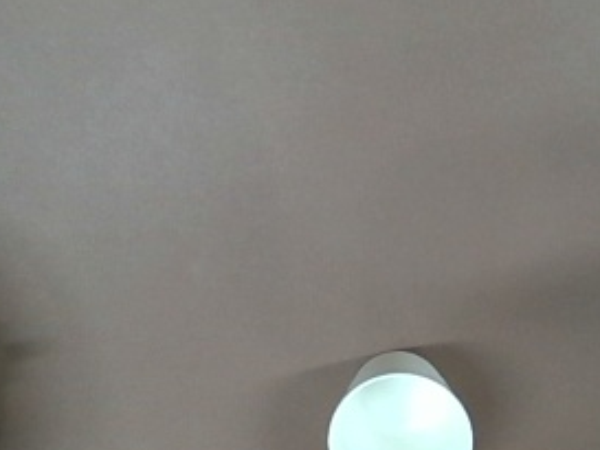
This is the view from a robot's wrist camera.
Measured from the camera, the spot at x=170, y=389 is 541 mm away.
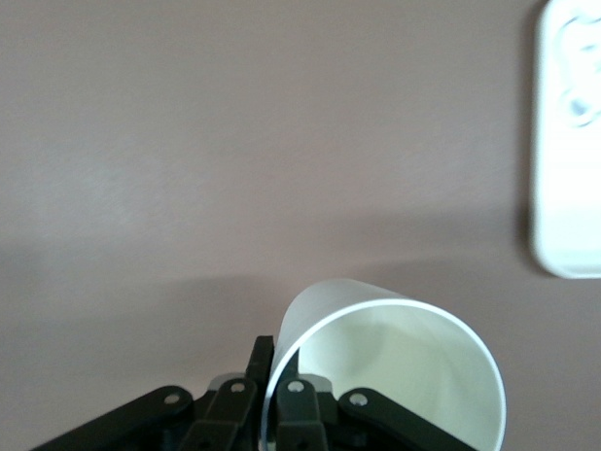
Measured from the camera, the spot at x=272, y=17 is 279 mm away.
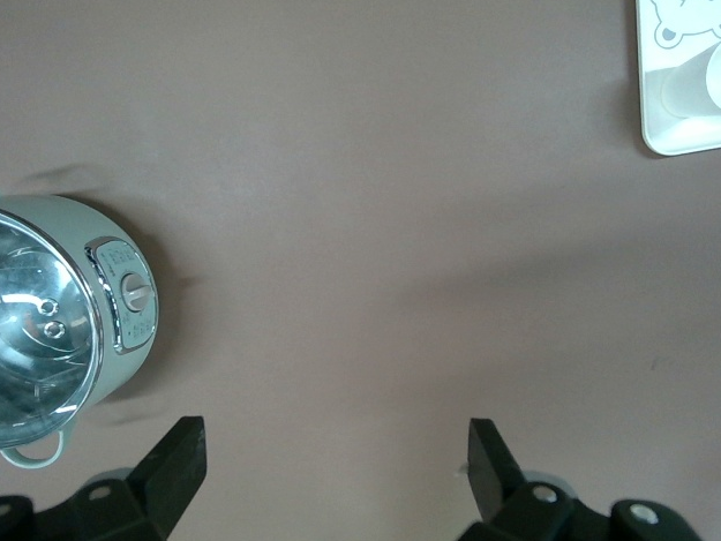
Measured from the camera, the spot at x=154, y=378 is 570 mm away.
